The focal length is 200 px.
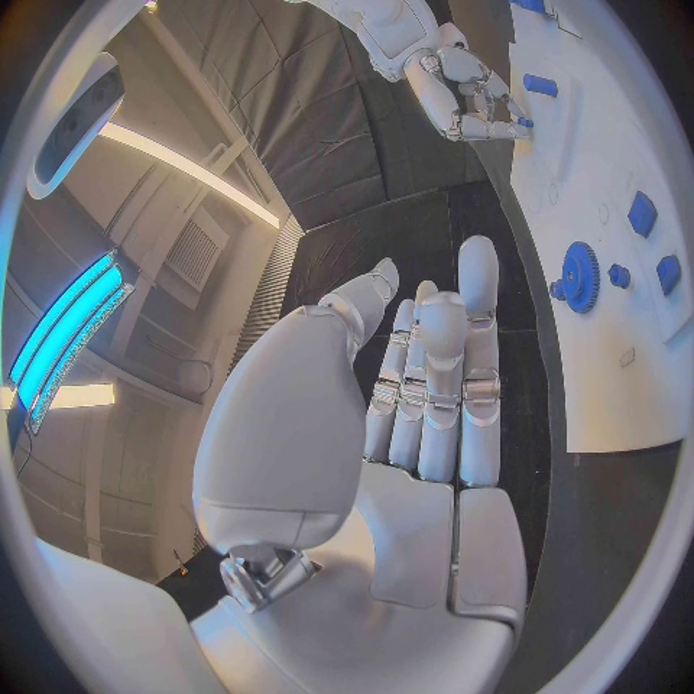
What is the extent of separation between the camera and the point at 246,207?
1.411m

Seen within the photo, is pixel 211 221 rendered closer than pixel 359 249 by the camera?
No

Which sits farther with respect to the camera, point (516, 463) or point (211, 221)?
point (211, 221)

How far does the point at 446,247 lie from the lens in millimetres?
796

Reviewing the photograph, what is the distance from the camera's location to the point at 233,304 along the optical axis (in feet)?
5.420

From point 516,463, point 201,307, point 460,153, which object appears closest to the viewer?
point 516,463

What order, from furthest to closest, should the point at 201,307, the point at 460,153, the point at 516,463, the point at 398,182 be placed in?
the point at 201,307 → the point at 398,182 → the point at 460,153 → the point at 516,463

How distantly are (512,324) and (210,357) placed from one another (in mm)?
2058

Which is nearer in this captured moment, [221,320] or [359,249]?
[359,249]

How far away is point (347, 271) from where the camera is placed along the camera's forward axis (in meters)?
1.001

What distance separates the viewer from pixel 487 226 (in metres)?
0.744

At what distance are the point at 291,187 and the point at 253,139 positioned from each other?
363 mm

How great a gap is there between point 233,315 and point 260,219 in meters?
0.778

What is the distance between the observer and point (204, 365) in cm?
141.2

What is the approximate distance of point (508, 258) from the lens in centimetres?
68.2

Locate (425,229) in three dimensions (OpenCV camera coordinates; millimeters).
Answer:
(373, -472, 872)

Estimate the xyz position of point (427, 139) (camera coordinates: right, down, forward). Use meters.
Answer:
(0.390, -0.851, 0.745)

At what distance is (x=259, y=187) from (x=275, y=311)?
6.454ft

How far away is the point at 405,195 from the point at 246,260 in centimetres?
160.1

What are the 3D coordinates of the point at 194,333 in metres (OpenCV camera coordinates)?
(-1.350, -0.097, 1.377)

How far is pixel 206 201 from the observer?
1414 mm

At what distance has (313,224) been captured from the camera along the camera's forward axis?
1.263m

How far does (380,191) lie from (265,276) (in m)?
0.973
